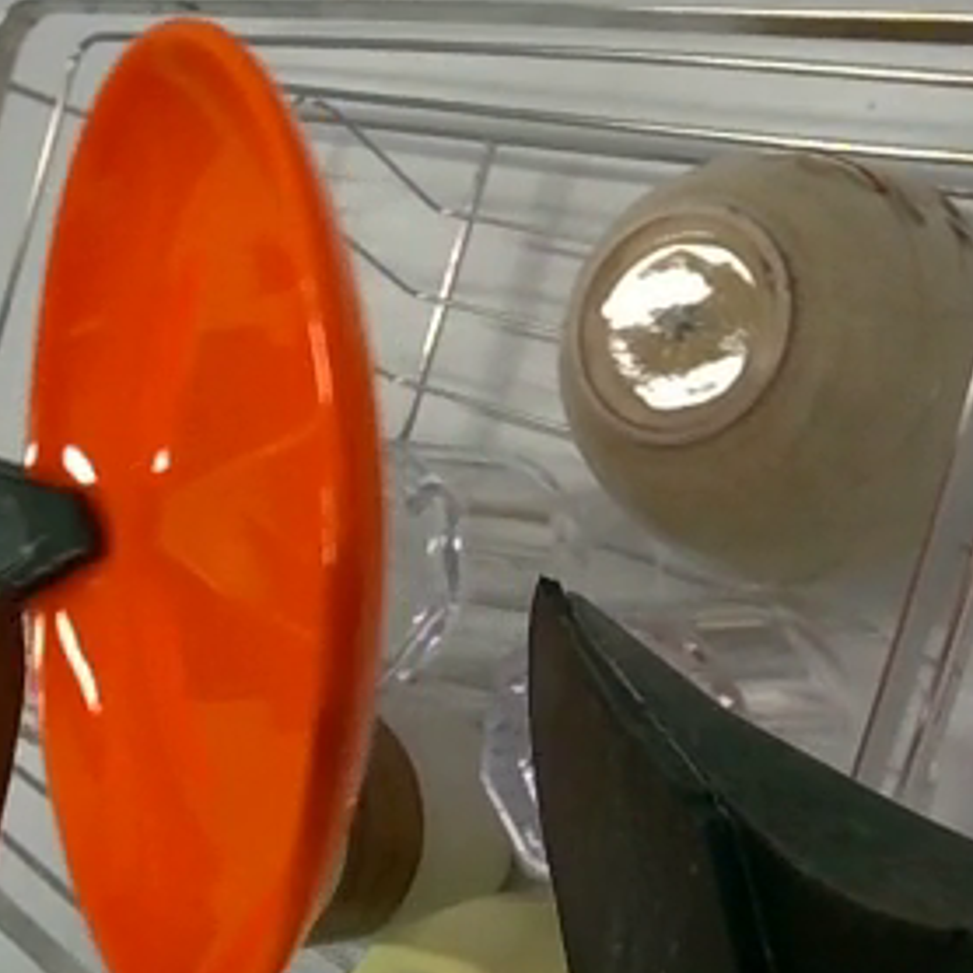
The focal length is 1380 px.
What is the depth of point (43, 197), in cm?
69.8
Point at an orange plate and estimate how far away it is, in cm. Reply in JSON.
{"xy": [201, 362], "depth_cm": 24.5}
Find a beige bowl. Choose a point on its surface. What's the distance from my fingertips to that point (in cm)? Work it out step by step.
Where the fingertips would meet: pixel (267, 624), depth ≈ 14.9 cm
Beige bowl: pixel (775, 320), depth ≈ 31.3 cm
Ahead = object depth - fingertip depth = 31.3 - 14.9 = 16.4 cm
Right of the fingertips ≈ 11.0 cm
Down from the fingertips ≈ -4.9 cm
Straight-line distance = √(ahead² + right² + down²) = √(16.4² + 11.0² + (-4.9)²) = 20.3 cm
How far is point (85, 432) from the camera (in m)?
0.27
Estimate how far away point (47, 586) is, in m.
0.27
